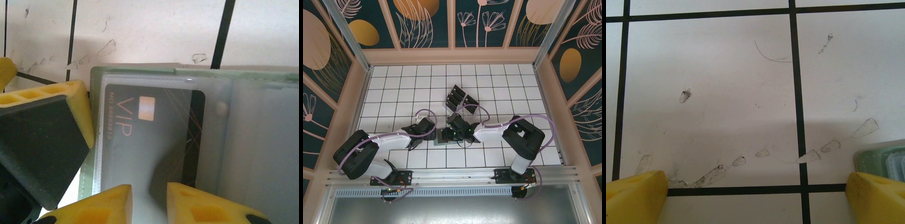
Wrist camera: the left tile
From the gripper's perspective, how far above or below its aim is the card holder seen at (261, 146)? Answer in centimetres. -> up: 2.6
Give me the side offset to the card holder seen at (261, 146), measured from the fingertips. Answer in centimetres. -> right: 4.3
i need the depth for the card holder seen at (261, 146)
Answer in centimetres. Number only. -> 8.0
